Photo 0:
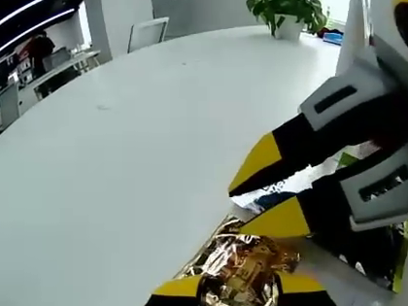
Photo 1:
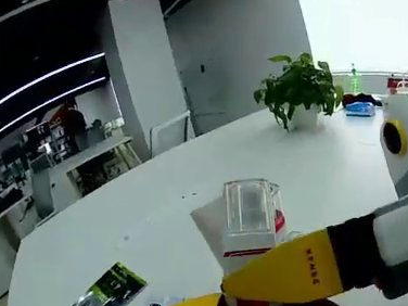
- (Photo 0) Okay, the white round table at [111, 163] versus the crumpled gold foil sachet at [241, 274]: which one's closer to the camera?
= crumpled gold foil sachet
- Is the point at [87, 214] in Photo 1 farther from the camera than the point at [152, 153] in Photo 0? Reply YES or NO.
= YES
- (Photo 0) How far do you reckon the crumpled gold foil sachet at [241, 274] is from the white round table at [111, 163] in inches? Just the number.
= 7.2
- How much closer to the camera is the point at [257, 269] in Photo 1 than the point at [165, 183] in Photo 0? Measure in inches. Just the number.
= 4.5
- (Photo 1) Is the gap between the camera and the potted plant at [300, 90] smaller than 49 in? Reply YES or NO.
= YES
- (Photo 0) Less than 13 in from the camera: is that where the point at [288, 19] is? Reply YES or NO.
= NO
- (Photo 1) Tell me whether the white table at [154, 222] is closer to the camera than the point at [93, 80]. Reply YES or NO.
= YES
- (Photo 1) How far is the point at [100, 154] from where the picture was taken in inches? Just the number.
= 91.4
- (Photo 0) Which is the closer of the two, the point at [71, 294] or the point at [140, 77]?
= point at [71, 294]
